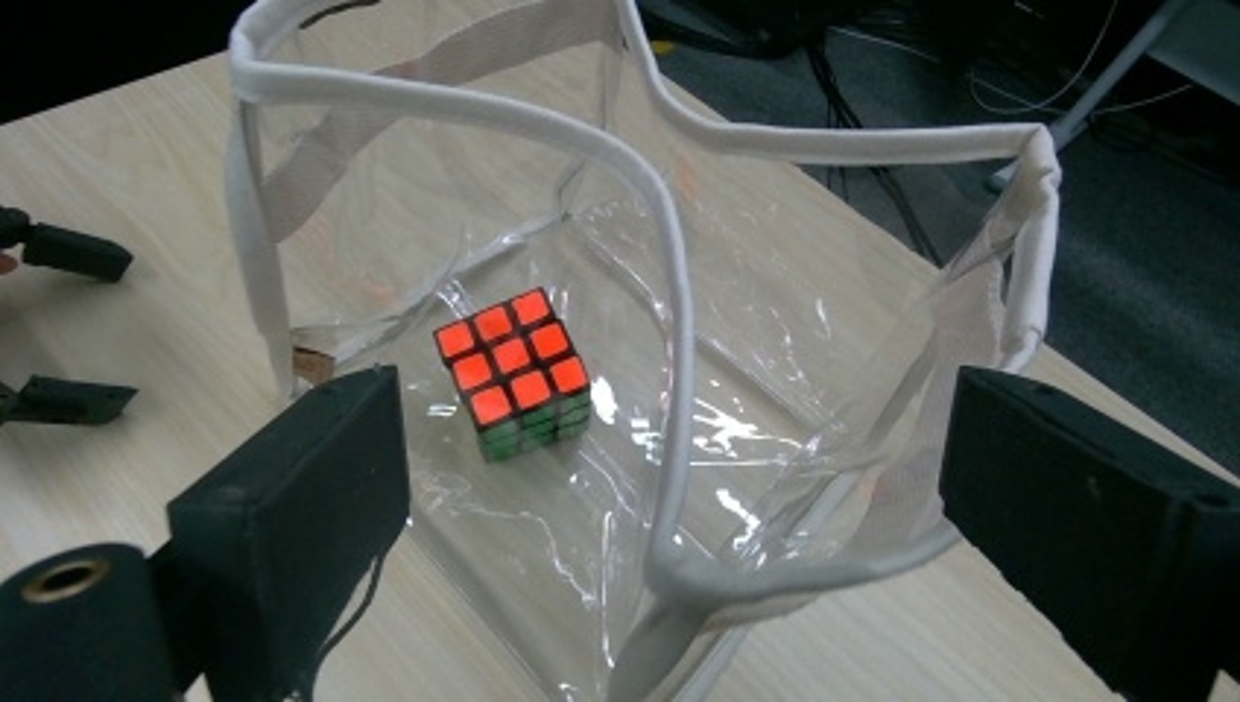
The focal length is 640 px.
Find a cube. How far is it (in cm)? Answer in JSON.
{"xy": [510, 358], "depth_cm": 28.8}
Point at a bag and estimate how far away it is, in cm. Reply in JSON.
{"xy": [475, 162], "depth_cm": 43.6}
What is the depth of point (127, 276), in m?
0.35
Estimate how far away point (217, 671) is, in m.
0.06
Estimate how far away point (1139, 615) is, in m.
0.06
